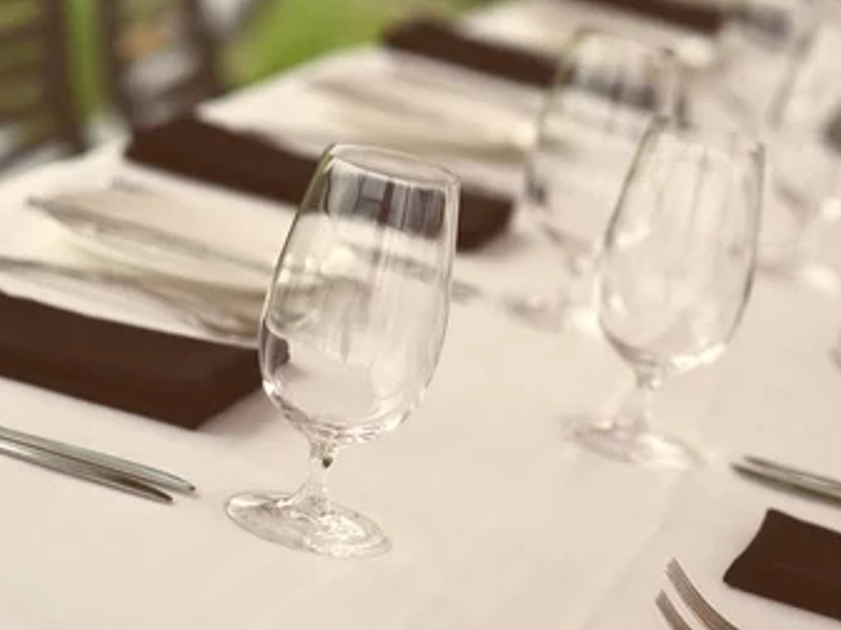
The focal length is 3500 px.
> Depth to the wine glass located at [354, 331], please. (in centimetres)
132.1 centimetres.
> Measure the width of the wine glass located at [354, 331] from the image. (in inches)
2.6 inches.
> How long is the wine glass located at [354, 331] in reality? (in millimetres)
153 millimetres.
